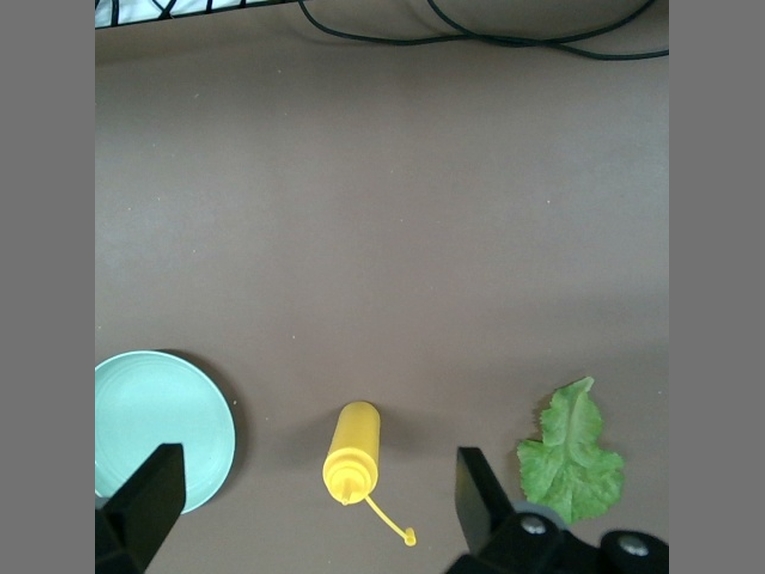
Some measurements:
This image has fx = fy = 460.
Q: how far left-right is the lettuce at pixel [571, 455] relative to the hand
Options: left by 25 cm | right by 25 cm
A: right by 25 cm
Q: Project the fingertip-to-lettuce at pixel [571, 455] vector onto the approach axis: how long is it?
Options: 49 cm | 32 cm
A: 32 cm
